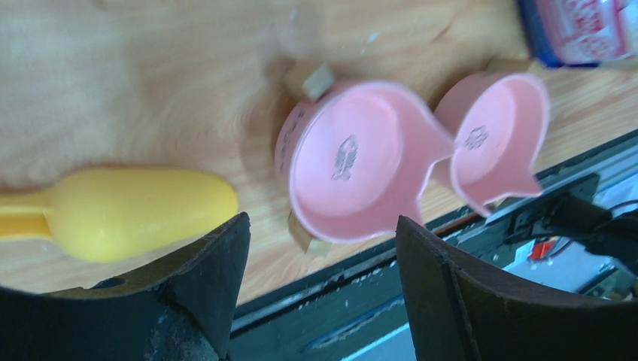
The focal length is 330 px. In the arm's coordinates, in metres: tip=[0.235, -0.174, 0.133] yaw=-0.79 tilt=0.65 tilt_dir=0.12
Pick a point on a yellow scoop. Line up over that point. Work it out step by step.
Yellow scoop: pixel (111, 213)
Going straight down, the gripper lands at: (253, 148)
Gap right in the image ≈ -0.097 m
Gap up in the image ≈ -0.022 m
Image right, in the arm's axes = (cos(yaw), sin(yaw)) = (cos(-0.79), sin(-0.79)) = (0.704, -0.710)
Image up, in the arm's axes = (-sin(yaw), cos(yaw)) = (0.710, 0.704)
Move = gap right × image right + gap up × image up = -0.097 × (0.704, -0.710) + (-0.022) × (0.710, 0.704) = (-0.084, 0.053) m
Goal = tip + move = (0.235, -0.174) + (-0.084, 0.053) = (0.151, -0.121) m
Distance to move = √((-0.084)² + 0.053²) = 0.099 m
Already lined up (within 0.02 m)? 0.099 ≥ 0.02, so no
